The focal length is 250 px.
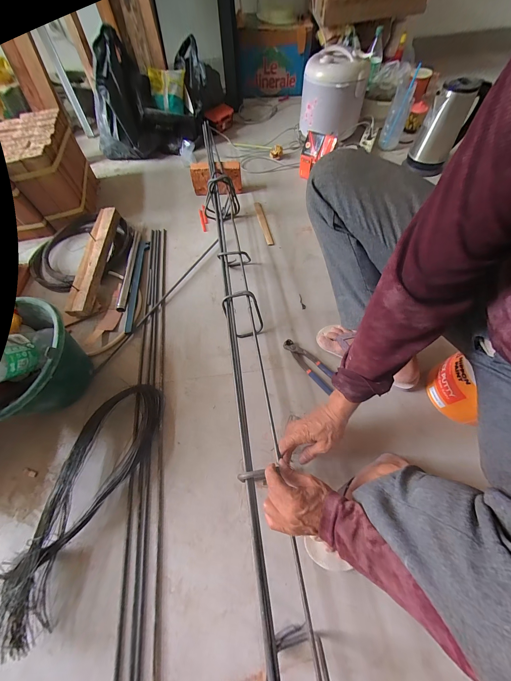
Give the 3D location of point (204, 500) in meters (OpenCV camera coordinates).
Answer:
(-0.107, 0.335, 0.518)

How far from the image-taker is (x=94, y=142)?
117.5 cm

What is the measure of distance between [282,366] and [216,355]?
0.181 m

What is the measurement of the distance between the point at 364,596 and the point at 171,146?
154.7cm

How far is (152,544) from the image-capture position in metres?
0.489

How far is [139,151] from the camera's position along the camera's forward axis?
106.5cm

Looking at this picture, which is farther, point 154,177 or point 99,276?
point 154,177

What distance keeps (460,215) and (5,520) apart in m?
0.902

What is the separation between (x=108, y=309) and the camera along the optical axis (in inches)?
29.12

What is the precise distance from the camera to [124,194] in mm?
968

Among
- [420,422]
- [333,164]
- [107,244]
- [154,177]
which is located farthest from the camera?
[154,177]

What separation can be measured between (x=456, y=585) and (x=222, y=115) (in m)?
1.581

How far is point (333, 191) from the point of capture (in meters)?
0.415

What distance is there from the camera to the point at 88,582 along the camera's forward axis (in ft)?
1.532

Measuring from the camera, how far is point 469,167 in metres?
0.191

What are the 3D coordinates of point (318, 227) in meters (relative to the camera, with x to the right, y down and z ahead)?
(0.123, -0.223, 0.486)

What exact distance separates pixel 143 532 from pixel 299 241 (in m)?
0.900

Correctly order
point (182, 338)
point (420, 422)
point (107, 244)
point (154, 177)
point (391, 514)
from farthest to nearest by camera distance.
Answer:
point (154, 177) → point (107, 244) → point (182, 338) → point (420, 422) → point (391, 514)

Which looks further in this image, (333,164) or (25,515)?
(25,515)

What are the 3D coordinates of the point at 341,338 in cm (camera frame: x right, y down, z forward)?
(22.2, -0.6, 63.4)

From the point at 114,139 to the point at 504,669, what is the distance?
1.492 m

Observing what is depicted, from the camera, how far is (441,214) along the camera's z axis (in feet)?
0.758

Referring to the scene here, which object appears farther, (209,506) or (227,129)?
(227,129)
